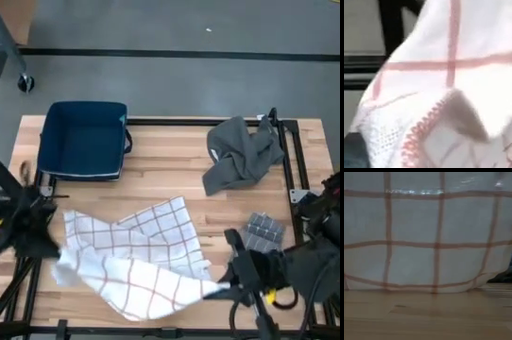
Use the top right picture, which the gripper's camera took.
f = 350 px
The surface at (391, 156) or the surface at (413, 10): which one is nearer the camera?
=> surface at (391, 156)
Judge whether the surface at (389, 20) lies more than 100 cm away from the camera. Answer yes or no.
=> No.
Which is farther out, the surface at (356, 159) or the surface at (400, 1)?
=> surface at (400, 1)
